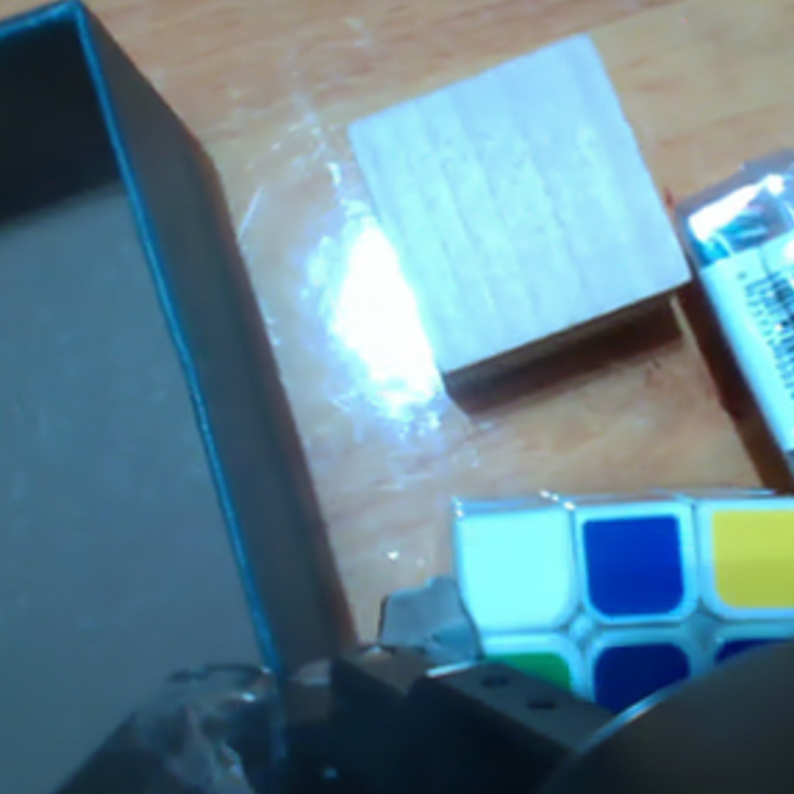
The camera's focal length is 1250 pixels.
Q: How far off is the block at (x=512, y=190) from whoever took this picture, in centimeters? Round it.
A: 23
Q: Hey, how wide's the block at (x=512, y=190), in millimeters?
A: 47
